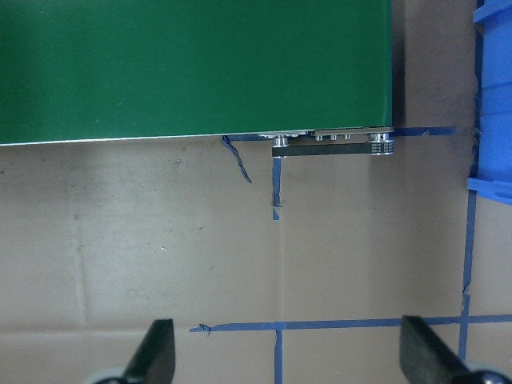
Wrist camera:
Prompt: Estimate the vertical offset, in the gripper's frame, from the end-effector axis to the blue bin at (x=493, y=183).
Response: up: 4.6 centimeters

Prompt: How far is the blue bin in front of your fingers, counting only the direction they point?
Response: 23.5 centimeters

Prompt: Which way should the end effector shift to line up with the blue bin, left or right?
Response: right

